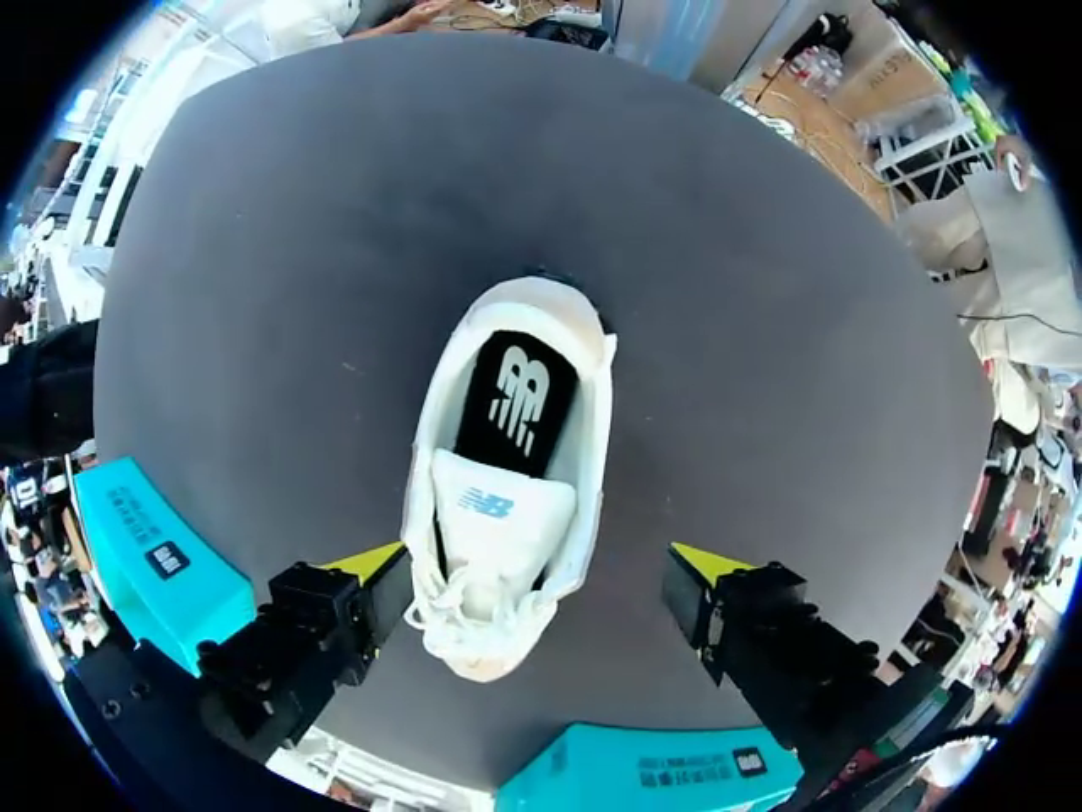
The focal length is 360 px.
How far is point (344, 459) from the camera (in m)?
0.257
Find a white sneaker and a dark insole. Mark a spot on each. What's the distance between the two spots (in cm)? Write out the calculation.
White sneaker: at (501, 516), depth ≈ 15.4 cm
Dark insole: at (519, 393), depth ≈ 20.0 cm
Gap across the image ≈ 5.7 cm
Depth gap = 20.0 − 15.4 = 4.6 cm
Distance = √(gap across the image² + depth gap²) = √(5.7² + 4.6²) = 7.3 cm
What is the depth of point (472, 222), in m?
0.227
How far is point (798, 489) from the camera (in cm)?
24.4
